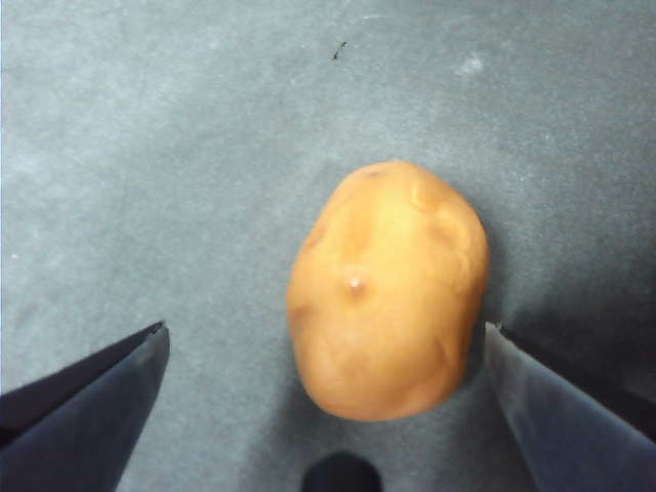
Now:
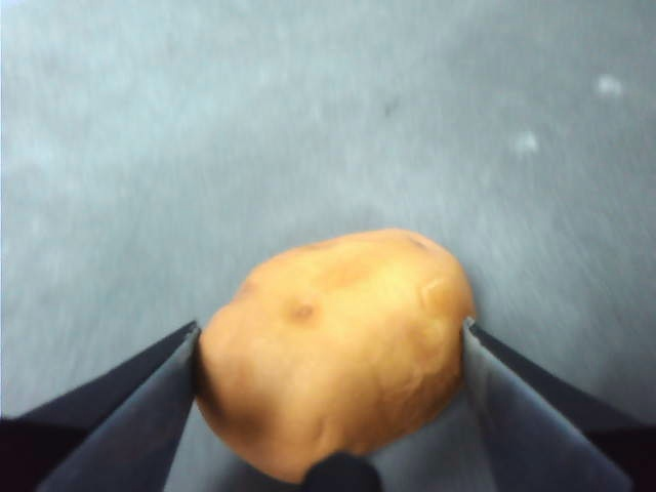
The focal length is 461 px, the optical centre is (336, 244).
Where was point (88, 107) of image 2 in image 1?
[59, 107]
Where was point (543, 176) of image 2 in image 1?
[488, 97]
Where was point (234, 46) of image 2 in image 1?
[181, 16]
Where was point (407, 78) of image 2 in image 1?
[352, 17]
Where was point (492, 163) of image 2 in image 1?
[439, 93]
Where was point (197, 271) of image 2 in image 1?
[181, 247]
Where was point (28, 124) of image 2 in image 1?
[9, 135]
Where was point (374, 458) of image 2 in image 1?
hidden
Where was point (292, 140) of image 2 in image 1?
[249, 105]
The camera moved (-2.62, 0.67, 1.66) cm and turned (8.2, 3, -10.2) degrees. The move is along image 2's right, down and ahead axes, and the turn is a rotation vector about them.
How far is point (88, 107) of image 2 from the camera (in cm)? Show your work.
In image 1: (59, 107)
Lens distortion: small
Corrected for the turn = (59, 107) rotated by (-8.2, -3, 10.2) degrees = (60, 125)
Parallax in x = 60 - 88 = -28 px
Pixels from centre = 60 - 336 = -276 px
Depth = (focal length · move right - pixels from centre · move ahead) / parallax = (461 · (-2.62) - (-276) · 1.66) / (-28) = (-1207.82 - (-458.16)) / (-28) = -749.66 / (-28) = 26.8 cm
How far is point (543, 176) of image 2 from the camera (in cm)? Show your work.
In image 1: (488, 97)
Lens distortion: small
Corrected for the turn = (488, 97) rotated by (-8.2, -3, 10.2) degrees = (474, 194)
Parallax in x = 474 - 543 = -69 px
Pixels from centre = 474 - 336 = 138 px
Depth = (focal length · move right - pixels from centre · move ahead) / parallax = (461 · (-2.62) - 138 · 1.66) / (-69) = (-1207.82 - 229.08) / (-69) = -1436.9 / (-69) = 20.8 cm
